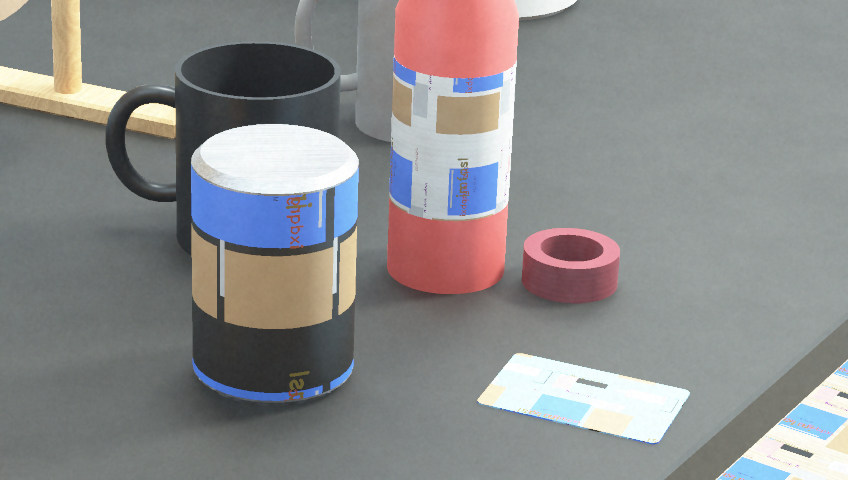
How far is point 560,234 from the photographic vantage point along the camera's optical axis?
1.13 metres

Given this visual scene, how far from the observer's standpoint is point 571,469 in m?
0.96

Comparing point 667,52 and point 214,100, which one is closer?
point 214,100

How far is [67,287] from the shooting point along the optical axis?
1.10 metres

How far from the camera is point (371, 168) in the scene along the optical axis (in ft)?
4.10

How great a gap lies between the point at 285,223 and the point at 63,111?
380 millimetres

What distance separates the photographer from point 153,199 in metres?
1.15

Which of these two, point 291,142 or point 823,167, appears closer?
point 291,142

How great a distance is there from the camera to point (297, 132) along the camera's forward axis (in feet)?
3.29

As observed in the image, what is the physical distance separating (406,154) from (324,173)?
0.428 ft

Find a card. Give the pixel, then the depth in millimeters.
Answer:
(585, 398), 1013 millimeters

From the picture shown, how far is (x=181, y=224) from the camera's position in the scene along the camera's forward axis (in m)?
1.14

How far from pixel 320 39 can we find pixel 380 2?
0.19 metres

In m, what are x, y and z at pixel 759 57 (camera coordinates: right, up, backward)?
(0.218, 0.118, -1.439)

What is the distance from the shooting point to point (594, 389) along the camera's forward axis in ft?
3.35

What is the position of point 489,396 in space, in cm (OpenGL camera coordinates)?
(3.0, -7.1, -101.1)

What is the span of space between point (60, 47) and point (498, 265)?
0.33m

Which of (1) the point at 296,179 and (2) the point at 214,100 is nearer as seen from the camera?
(1) the point at 296,179
